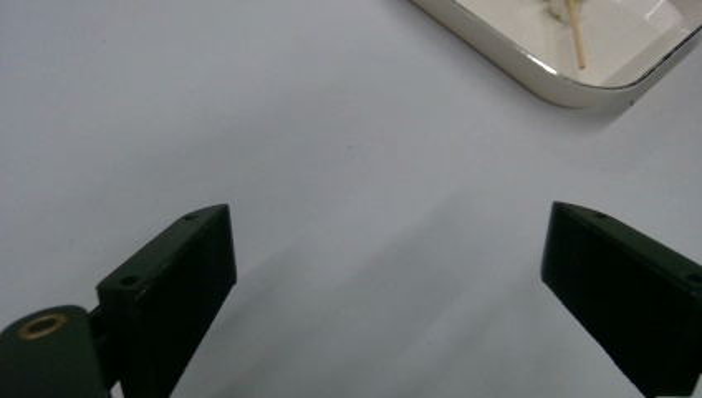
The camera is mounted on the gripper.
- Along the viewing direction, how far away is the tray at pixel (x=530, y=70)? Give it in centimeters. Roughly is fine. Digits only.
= 16
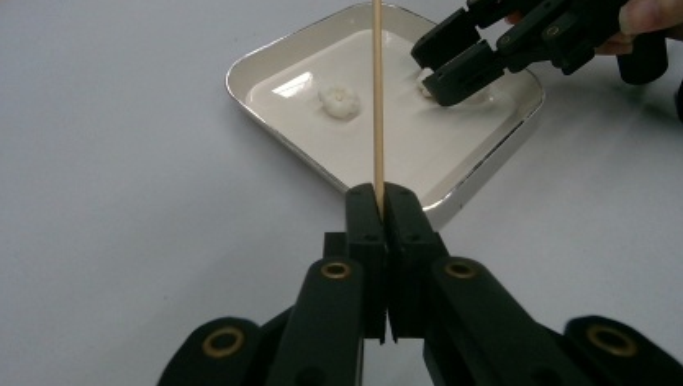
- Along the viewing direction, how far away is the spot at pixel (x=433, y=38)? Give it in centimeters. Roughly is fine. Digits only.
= 22
